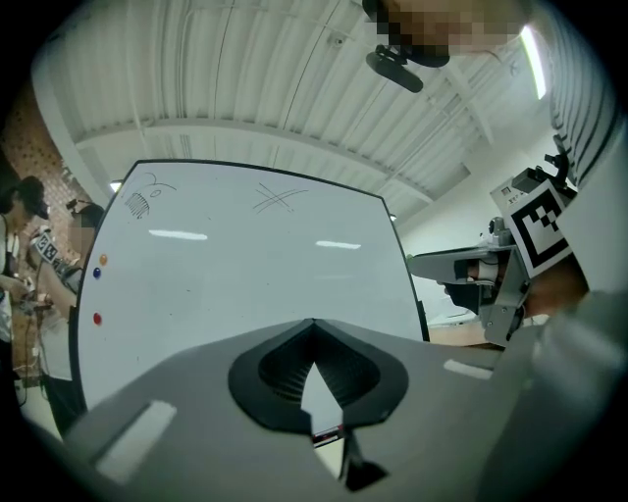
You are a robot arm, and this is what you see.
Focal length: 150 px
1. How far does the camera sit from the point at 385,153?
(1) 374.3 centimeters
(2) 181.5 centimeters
(2) 181.5 centimeters
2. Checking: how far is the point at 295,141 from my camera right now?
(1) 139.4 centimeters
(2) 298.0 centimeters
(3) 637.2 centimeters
(1) 139.4 centimeters
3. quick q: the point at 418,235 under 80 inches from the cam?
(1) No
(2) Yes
(1) No
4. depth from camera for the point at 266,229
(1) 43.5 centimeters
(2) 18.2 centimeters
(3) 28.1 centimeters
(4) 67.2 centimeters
(1) 43.5 centimeters
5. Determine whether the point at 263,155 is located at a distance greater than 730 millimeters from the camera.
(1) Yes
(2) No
(1) Yes
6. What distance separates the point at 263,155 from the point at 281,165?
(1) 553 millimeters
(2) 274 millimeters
(2) 274 millimeters
